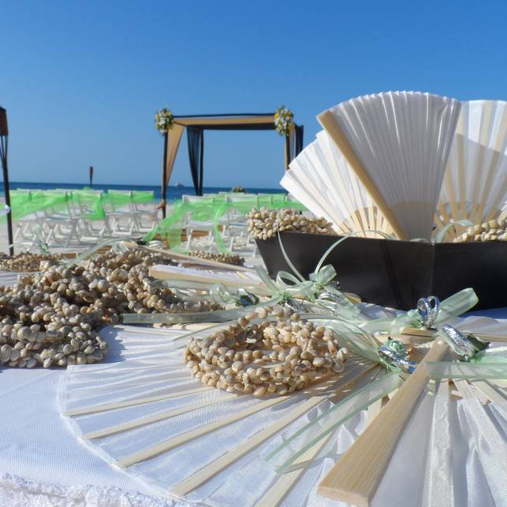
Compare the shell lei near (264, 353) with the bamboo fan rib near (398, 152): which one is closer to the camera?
the shell lei
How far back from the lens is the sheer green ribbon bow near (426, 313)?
26.4 in
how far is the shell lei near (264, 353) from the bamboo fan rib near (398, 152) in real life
11.6 in
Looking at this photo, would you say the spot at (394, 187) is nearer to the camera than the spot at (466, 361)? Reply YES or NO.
NO
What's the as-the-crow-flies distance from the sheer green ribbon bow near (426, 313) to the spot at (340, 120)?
9.4 in
